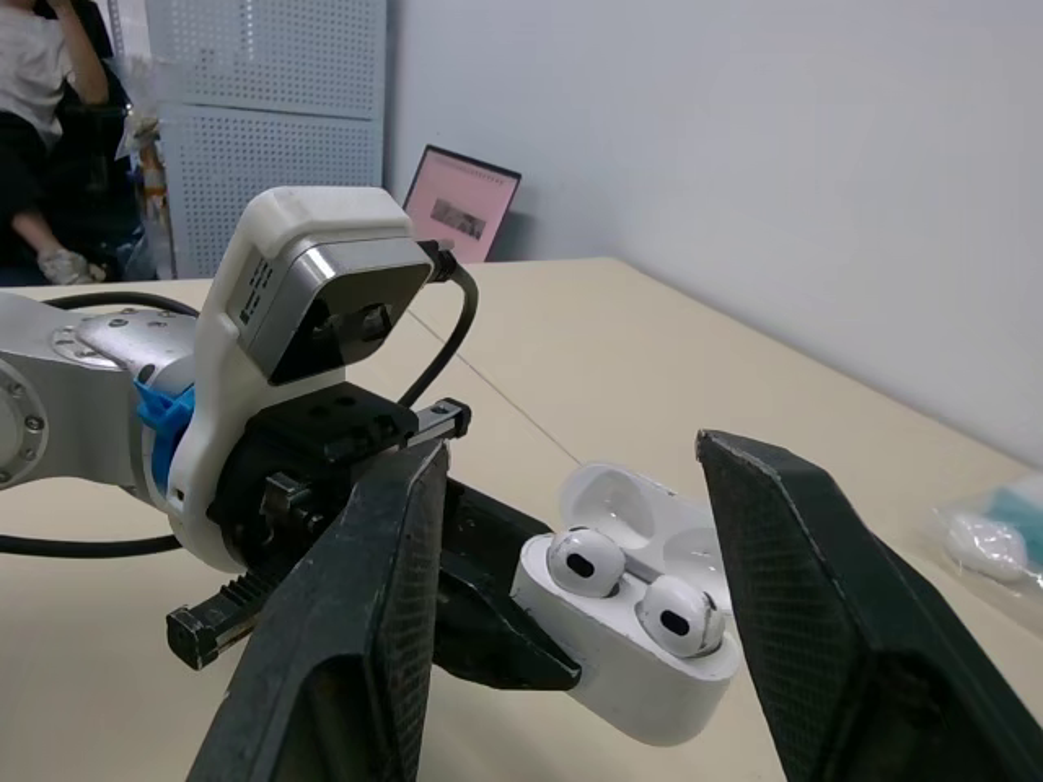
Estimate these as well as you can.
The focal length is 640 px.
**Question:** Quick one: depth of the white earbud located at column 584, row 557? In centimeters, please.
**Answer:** Roughly 14 cm.

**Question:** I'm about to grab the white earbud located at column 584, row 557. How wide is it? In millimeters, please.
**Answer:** Looks like 16 mm.

